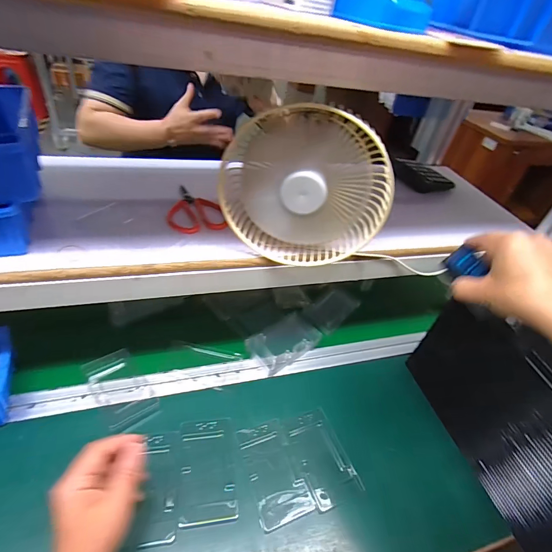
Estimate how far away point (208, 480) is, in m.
0.464
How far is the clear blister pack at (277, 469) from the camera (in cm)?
47.8
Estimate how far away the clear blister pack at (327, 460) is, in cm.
50.3
